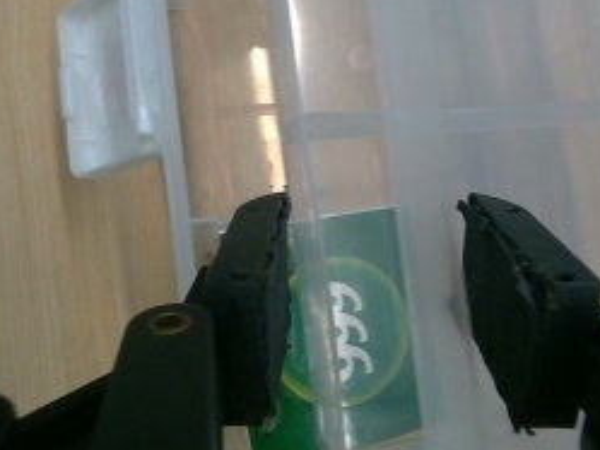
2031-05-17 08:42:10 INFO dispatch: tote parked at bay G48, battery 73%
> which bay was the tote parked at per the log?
G48
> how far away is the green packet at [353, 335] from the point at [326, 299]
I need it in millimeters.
11
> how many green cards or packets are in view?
just one
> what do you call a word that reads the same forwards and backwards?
It's called a palindrome.
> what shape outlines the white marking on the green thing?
a yellow-green circle
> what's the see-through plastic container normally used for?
storing and sorting small items
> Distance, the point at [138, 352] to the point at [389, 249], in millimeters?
77
